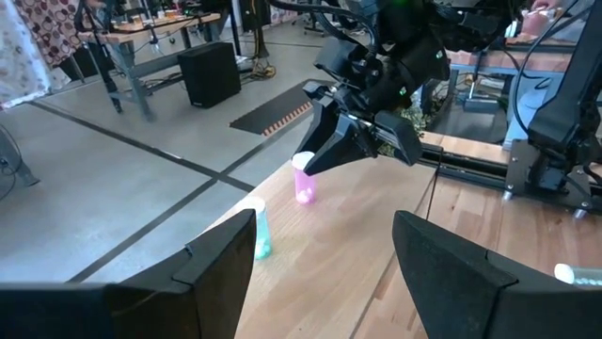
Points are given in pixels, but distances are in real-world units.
range the spot at pixel <153, 112> to the spot at pixel <55, 266>	2.1 metres
3D distance between the spot at pixel <363, 46> and the spot at pixel <215, 157>	2.2 metres
the spot at pixel <324, 297> / the spot at pixel <488, 256> distance	0.2 metres
